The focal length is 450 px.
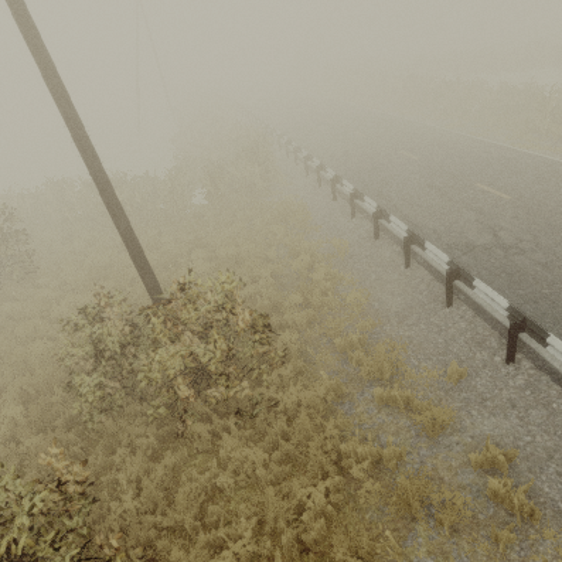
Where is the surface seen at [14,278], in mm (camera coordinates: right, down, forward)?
(-8543, -82, 14432)

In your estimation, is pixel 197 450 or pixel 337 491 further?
pixel 197 450

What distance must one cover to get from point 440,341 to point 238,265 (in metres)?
6.88

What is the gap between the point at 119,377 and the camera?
8.26 meters

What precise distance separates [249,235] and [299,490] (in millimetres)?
9935

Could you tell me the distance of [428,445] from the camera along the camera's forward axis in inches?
265

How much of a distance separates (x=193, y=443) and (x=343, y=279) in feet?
18.4

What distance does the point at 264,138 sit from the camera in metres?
20.6

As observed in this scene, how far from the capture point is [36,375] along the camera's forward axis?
921 centimetres

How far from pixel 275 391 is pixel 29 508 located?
14.5ft

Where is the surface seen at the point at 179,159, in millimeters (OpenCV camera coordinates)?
(-5640, -6695, 25112)

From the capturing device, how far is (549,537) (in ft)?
17.2

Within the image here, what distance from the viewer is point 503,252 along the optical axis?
10.9 meters

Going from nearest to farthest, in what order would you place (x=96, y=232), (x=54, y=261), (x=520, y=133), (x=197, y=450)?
(x=197, y=450), (x=54, y=261), (x=96, y=232), (x=520, y=133)

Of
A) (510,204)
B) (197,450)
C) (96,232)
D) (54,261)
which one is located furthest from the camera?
(96,232)

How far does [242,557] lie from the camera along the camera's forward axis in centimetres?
550

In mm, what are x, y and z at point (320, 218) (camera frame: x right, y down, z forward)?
(1342, -2115, 15549)

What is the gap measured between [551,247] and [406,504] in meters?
7.75

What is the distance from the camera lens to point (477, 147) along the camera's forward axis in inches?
748

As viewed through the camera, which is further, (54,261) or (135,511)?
(54,261)

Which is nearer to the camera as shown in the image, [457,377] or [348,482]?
[348,482]

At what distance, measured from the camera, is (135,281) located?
13.8 meters
